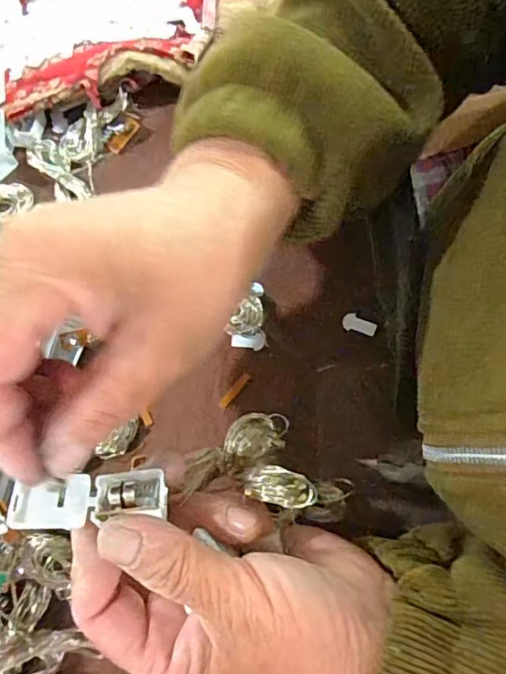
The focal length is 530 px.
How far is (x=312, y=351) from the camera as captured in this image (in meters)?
0.288

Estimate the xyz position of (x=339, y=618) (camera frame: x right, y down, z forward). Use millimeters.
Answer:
(29, 94, 179)

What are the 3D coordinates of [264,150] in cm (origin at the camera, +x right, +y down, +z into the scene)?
(0.4, -6.4, 18.7)

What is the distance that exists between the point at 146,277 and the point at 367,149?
96 mm

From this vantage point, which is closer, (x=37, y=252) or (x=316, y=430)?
(x=37, y=252)

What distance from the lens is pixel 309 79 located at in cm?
19.0

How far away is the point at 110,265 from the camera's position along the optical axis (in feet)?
0.483

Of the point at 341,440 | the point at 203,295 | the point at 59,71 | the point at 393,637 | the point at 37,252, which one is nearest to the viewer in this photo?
the point at 37,252

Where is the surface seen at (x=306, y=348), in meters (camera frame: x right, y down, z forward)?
(0.028, 0.006, 0.289)

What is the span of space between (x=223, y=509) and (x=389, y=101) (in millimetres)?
164

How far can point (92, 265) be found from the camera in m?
0.145

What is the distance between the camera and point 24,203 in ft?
1.012

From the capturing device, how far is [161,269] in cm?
15.5

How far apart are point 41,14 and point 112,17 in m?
0.047

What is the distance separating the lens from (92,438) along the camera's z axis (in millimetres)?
163

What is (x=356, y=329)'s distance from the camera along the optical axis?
28.8 cm

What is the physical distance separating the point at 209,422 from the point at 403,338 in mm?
110

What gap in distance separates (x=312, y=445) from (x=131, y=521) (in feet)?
0.394

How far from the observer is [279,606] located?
0.174 m

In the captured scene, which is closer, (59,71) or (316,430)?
(316,430)

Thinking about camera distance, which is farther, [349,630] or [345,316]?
[345,316]

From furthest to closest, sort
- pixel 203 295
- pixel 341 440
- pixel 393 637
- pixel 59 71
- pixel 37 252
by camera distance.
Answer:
1. pixel 59 71
2. pixel 341 440
3. pixel 393 637
4. pixel 203 295
5. pixel 37 252

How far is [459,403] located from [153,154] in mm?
229
